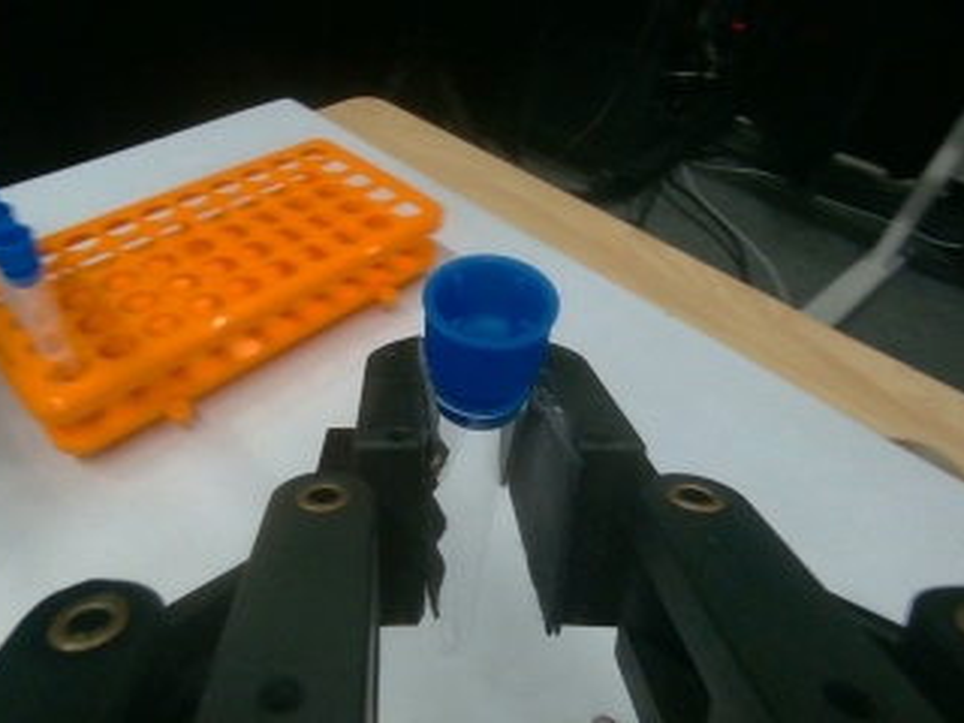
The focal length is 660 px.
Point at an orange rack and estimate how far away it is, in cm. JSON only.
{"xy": [224, 263], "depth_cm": 34.5}
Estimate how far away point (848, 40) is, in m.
1.385
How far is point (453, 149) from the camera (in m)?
0.577
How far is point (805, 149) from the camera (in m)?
1.517
